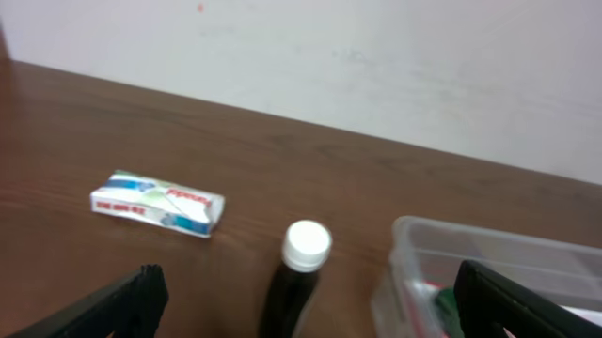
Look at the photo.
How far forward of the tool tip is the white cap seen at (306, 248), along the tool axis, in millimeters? approx. 82 mm
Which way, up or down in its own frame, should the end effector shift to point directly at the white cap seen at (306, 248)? down
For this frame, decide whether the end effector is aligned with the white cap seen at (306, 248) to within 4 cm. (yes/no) no
